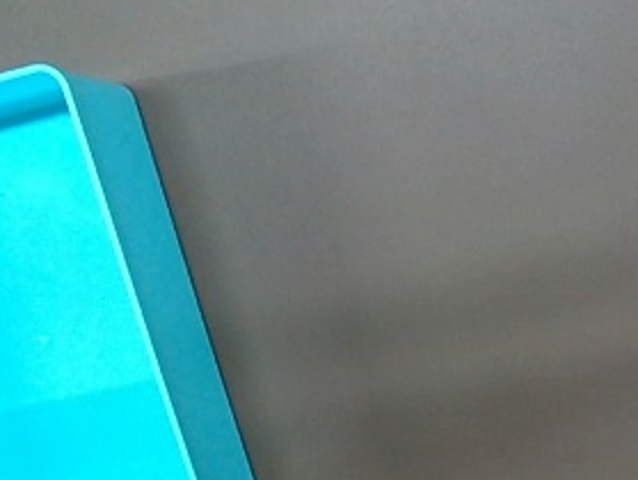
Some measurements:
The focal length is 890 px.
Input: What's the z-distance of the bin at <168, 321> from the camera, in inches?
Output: 21.6 in
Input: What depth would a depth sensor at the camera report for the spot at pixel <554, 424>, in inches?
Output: 22.5 in
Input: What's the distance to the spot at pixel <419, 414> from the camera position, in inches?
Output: 23.2 in
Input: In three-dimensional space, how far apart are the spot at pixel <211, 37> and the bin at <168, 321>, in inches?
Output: 7.0 in
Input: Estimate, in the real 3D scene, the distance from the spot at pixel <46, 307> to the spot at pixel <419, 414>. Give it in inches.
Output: 10.3 in
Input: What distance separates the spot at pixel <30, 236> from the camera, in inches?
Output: 24.6 in
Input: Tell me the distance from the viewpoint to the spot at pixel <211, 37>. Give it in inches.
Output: 22.6 in
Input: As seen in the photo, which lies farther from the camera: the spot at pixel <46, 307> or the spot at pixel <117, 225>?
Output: the spot at pixel <46, 307>
